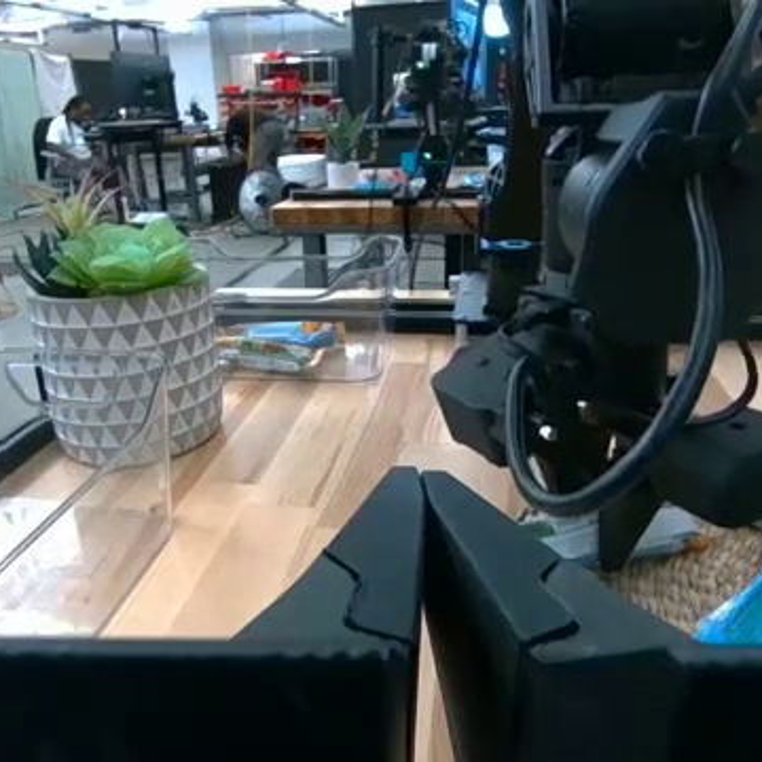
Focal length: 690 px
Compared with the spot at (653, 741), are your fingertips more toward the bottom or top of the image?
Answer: Top.
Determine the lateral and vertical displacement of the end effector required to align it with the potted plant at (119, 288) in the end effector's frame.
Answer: Left 178 millimetres, then down 40 millimetres.
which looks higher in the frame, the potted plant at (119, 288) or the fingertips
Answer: The potted plant at (119, 288).
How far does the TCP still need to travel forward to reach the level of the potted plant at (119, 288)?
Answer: 360 millimetres.
